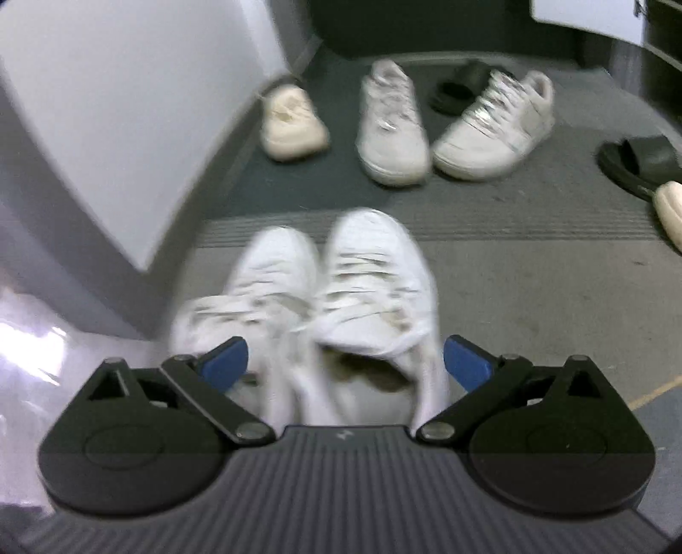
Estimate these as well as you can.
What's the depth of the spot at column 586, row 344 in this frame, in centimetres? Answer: 25.2 cm
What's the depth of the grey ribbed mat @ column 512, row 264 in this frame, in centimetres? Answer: 32.8 cm
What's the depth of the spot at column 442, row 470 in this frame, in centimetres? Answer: 4.6 cm
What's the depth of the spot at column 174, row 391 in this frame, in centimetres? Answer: 7.2 cm
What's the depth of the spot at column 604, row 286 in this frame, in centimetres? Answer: 28.1 cm
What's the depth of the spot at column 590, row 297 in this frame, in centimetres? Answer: 27.9 cm
